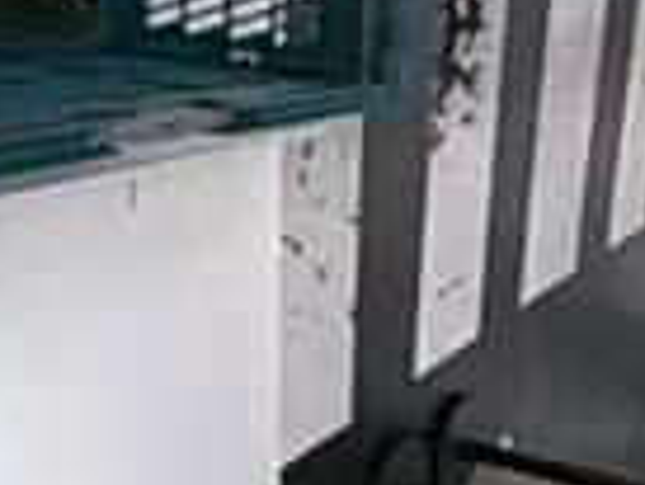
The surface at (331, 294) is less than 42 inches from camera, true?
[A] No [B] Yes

A

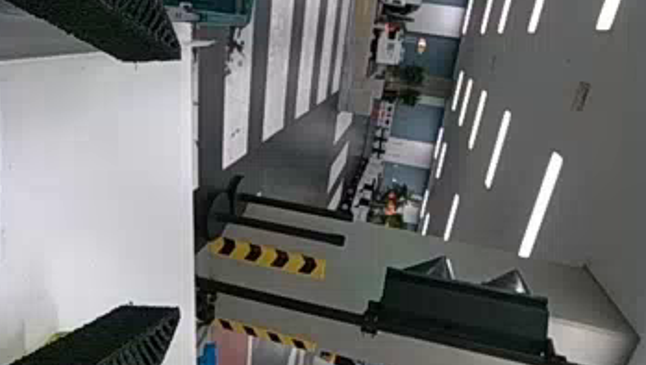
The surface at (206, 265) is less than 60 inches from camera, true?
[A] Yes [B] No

B

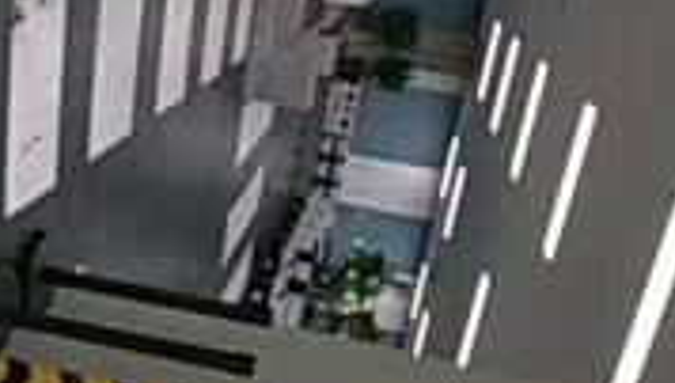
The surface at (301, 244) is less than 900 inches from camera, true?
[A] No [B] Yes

B

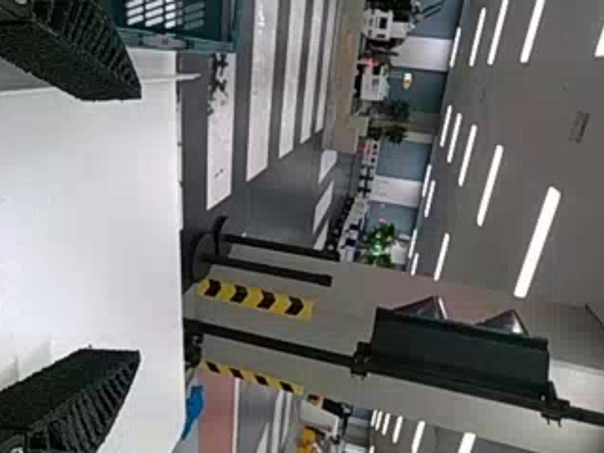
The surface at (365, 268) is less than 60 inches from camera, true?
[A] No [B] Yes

A

